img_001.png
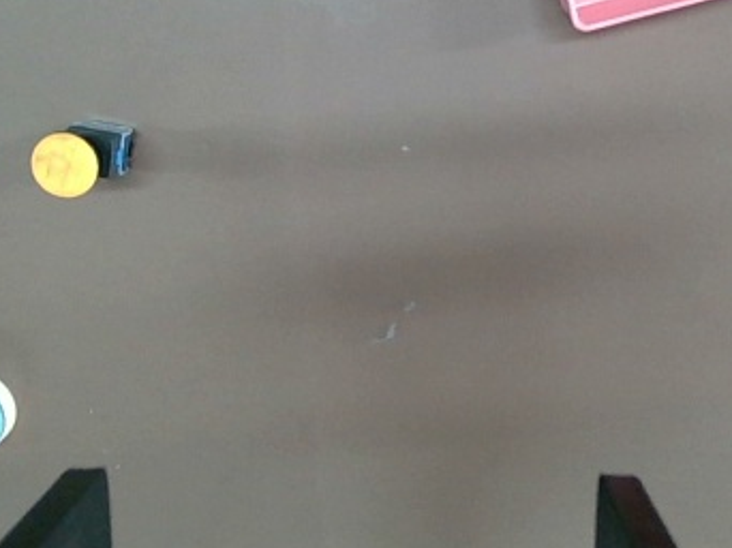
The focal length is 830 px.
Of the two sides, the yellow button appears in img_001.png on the left.
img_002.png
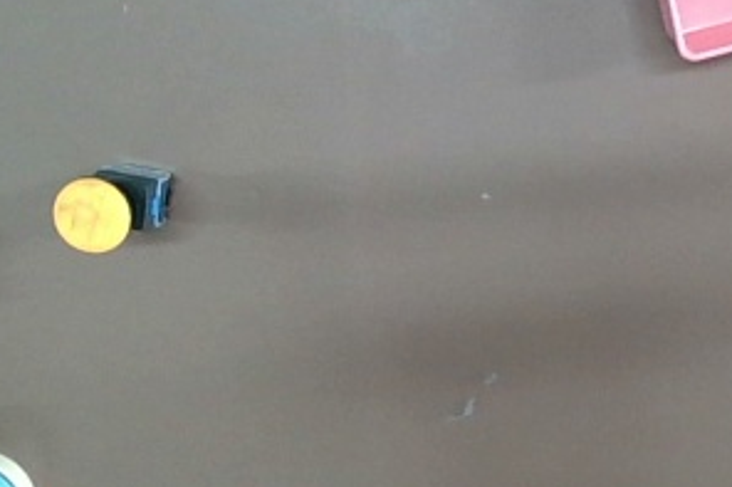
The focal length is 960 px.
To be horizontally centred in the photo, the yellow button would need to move right.
